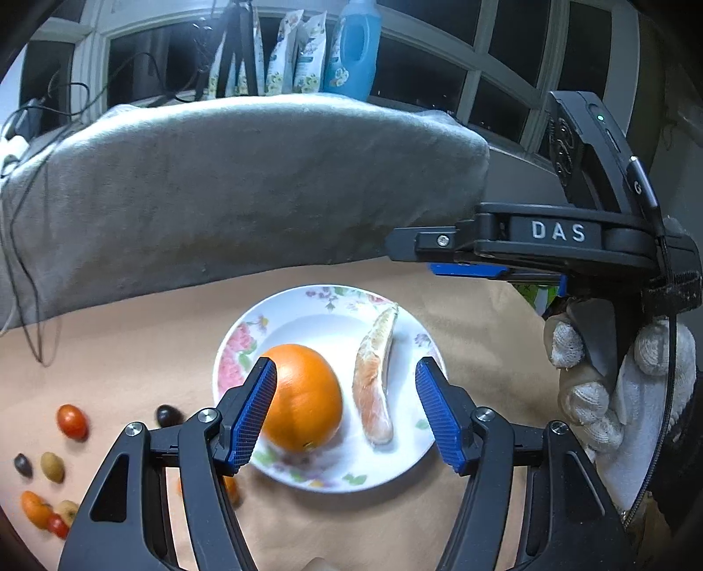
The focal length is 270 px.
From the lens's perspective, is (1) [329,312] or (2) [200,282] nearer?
(1) [329,312]

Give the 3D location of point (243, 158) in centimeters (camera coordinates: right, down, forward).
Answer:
(-9.0, -11.7, 20.4)

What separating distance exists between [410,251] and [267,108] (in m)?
0.174

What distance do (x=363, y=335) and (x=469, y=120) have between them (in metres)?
1.377

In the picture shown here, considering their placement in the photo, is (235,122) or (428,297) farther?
(428,297)

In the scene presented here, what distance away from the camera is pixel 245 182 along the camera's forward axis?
22.1 centimetres

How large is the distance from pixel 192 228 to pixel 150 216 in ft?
0.148

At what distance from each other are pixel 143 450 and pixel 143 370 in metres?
0.180

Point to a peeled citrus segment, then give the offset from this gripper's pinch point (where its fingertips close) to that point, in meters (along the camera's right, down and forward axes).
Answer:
(374,387), offset (0.019, 0.031, 0.048)

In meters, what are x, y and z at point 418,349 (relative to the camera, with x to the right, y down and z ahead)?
(0.060, 0.049, 0.221)

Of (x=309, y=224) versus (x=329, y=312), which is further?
(x=309, y=224)

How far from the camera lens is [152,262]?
226mm

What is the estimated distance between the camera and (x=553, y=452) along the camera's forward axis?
2.02 inches

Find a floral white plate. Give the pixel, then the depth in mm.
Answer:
(409,457), 151 mm

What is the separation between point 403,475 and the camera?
160 mm

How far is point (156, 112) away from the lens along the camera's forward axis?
0.147 meters

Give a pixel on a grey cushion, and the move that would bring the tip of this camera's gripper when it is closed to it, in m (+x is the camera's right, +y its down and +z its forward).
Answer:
(246, 193), offset (-0.093, -0.126, 0.099)

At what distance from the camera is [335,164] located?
0.245m

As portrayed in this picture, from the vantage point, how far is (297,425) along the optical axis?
0.136 m

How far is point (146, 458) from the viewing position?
0.170ft
